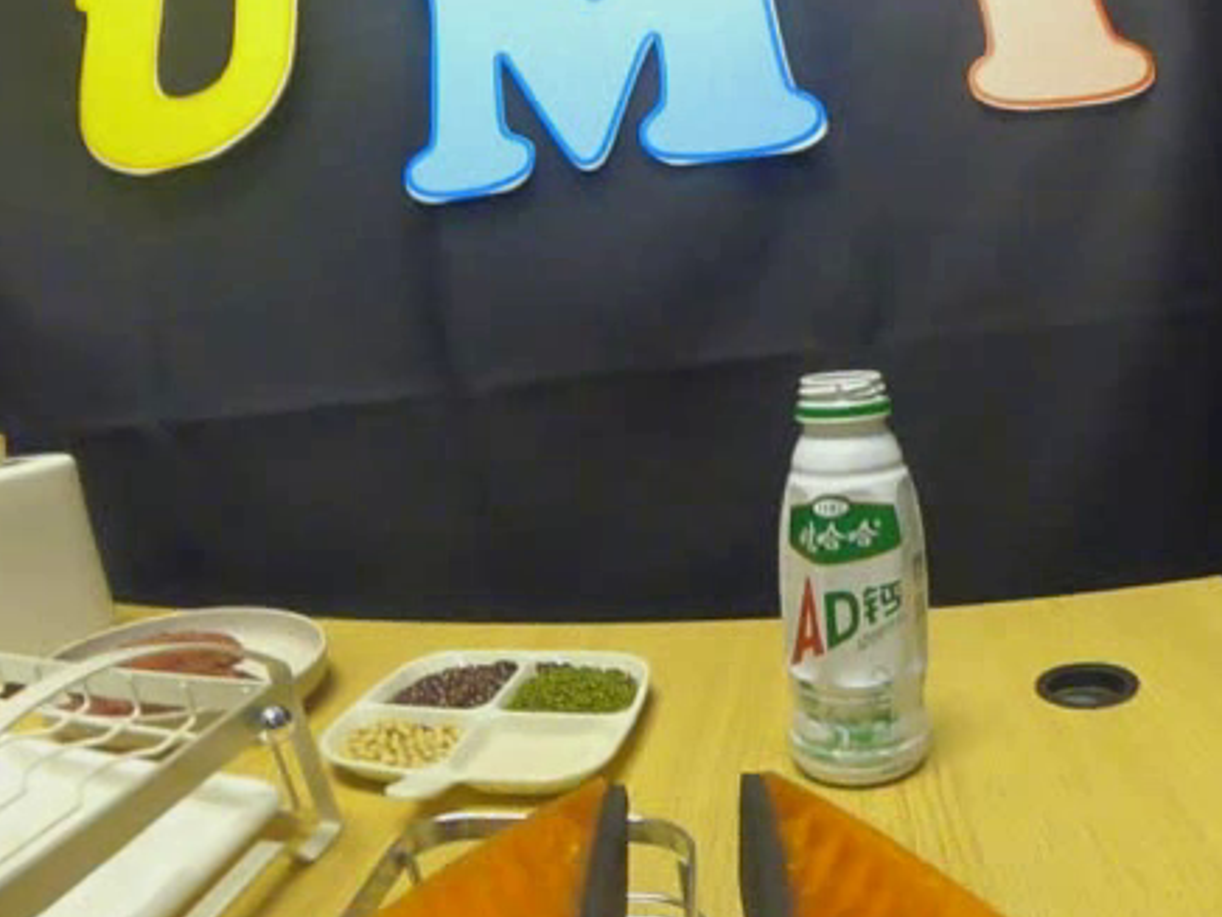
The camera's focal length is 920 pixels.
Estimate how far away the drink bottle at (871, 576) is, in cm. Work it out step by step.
Physical span ≈ 6.0 cm
Edge pixels: (781, 582), (929, 573)
Span in pixels = √((929 − 781)² + (582 − 573)²) = 148 px
Depth = focal length × physical span ÷ span in pixels = 920 × 6.0 ÷ 148 = 37.3 cm
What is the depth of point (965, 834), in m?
0.319
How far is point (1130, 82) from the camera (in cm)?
64.8
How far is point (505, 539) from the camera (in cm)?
72.5
